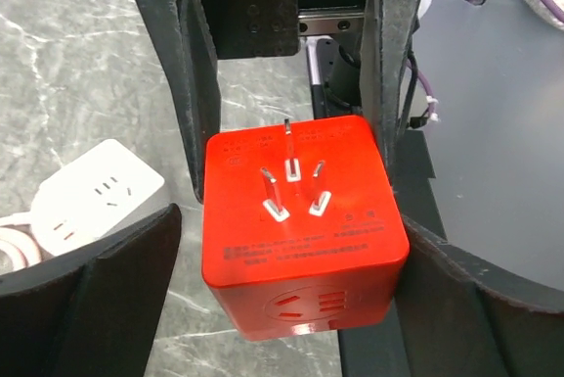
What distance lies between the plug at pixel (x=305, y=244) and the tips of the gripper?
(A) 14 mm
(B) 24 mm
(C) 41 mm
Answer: (C) 41 mm
